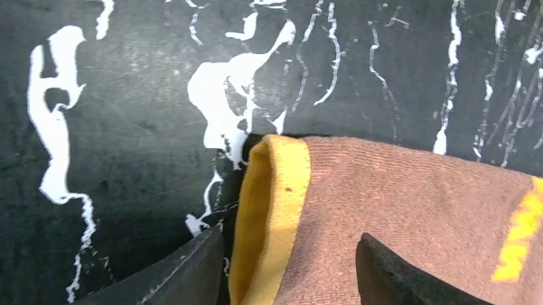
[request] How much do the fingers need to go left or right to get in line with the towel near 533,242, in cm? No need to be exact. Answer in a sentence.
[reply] That's 18cm right.
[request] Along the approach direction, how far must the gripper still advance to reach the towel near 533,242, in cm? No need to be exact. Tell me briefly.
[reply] 7cm along the approach axis.
